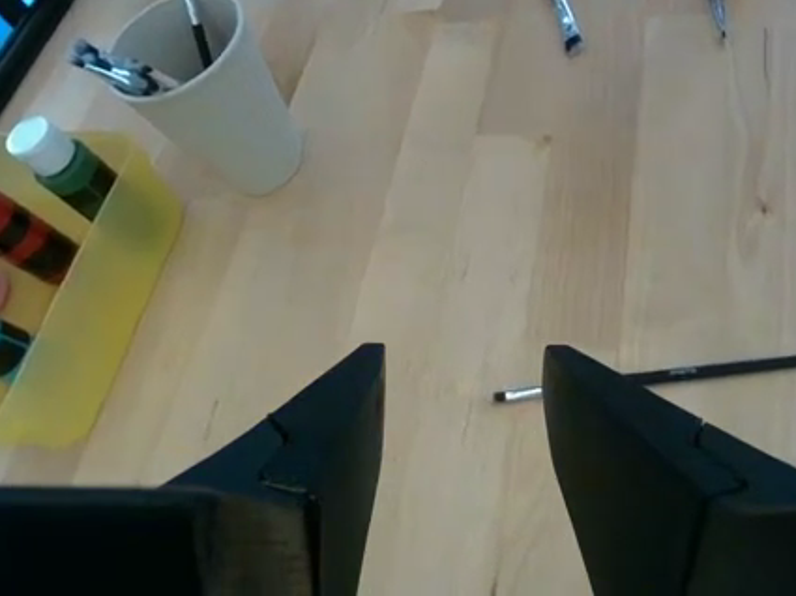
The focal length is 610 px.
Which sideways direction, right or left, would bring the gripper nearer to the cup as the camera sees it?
left
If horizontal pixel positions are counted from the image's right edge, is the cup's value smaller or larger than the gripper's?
larger
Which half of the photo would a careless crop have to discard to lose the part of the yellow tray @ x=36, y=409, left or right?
left
